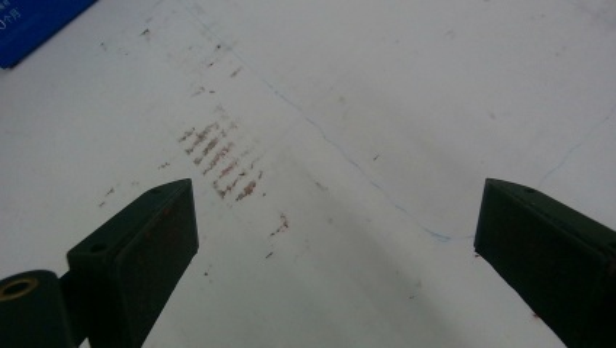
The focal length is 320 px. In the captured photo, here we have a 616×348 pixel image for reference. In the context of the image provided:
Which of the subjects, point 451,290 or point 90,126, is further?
point 90,126

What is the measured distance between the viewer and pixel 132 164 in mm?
228

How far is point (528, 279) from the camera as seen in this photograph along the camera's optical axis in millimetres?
78

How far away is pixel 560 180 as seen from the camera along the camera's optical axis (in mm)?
172

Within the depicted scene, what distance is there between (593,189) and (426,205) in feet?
0.283

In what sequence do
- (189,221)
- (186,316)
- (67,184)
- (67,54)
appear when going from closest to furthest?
1. (189,221)
2. (186,316)
3. (67,184)
4. (67,54)

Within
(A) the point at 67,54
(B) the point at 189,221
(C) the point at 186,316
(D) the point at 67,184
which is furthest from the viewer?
(A) the point at 67,54

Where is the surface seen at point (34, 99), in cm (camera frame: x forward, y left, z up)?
(27.1, 23.6, 6.4)

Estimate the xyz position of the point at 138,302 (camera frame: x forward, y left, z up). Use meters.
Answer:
(0.067, 0.036, -0.028)

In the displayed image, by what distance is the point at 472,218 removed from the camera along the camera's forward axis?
174mm

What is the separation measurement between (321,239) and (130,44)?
0.778ft

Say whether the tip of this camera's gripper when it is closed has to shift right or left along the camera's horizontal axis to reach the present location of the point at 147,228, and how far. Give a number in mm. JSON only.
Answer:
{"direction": "left", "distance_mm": 45}

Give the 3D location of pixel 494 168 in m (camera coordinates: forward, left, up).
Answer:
(0.181, -0.108, 0.003)

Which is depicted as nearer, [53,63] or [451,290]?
[451,290]

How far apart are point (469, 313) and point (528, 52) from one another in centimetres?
16.6

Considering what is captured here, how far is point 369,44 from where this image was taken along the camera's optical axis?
0.739 ft

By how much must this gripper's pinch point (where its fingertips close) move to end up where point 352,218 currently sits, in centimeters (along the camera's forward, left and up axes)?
(7.3, -1.7, -2.0)

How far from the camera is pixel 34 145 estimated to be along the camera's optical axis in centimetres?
25.3

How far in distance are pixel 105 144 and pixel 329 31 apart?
0.624ft

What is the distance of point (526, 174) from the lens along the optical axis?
0.578ft

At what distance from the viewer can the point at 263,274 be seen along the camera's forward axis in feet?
0.605

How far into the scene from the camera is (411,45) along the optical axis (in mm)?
219

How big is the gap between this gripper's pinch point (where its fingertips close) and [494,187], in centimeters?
5.0

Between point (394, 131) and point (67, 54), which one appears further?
point (67, 54)

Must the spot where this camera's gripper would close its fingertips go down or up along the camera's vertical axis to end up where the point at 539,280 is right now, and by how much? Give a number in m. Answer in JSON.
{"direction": "down", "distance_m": 0.019}

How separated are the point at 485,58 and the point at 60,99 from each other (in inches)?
13.03

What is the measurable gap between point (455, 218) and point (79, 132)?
0.916 ft
